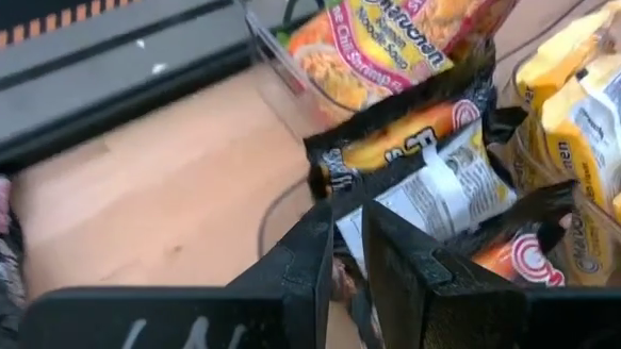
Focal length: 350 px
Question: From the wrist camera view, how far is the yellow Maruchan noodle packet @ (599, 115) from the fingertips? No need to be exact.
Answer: ~20 cm.

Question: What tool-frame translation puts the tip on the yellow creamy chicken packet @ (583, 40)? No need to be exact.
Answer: Right by 16 cm, up by 5 cm, forward by 14 cm.

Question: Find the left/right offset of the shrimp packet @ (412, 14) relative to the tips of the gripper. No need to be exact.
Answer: Right by 7 cm.

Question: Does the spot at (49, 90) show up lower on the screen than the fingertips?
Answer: No.

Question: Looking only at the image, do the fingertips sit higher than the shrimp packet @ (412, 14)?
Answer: No.

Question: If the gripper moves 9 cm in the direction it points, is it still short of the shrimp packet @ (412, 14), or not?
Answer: Yes.

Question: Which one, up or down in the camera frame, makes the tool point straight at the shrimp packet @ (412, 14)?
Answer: Up.

